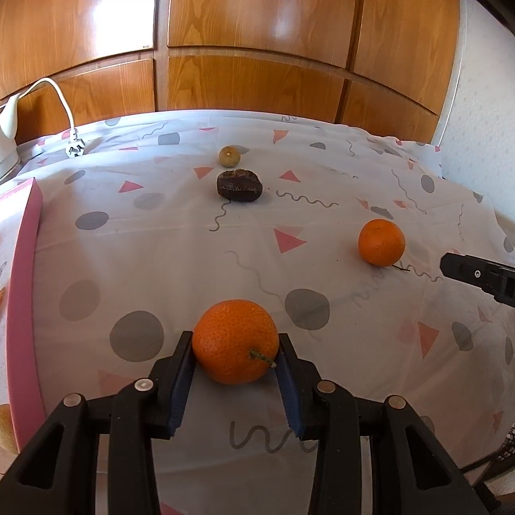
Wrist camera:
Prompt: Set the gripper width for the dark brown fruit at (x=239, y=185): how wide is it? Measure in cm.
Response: roughly 4.2 centimeters

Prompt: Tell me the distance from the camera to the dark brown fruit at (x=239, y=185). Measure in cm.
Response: roughly 20.9 centimeters

